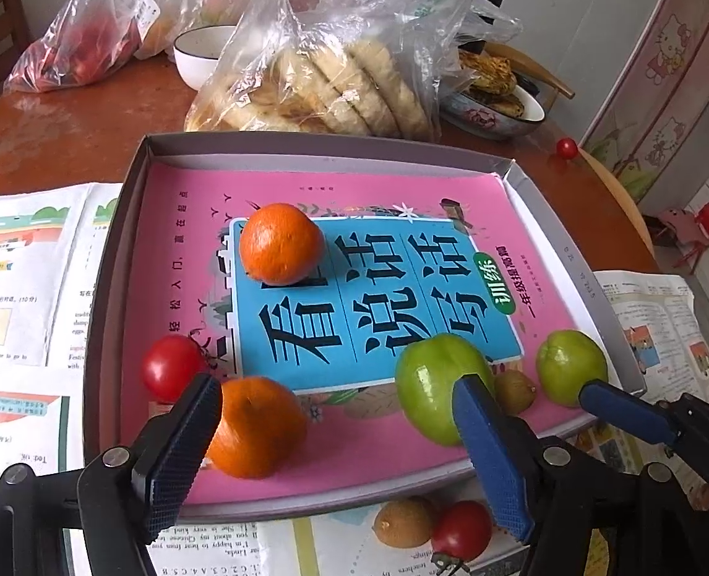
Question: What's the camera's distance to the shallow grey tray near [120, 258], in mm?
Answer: The shallow grey tray near [120, 258] sits about 172 mm away.

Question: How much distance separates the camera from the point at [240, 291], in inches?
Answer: The depth is 7.8 in.

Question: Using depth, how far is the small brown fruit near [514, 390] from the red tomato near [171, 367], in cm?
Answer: Around 16.3 cm.

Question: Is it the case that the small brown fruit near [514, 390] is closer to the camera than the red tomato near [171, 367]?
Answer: no

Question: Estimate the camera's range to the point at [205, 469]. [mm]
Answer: The depth is 140 mm.

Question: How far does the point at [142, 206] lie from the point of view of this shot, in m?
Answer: 0.205 m or so.

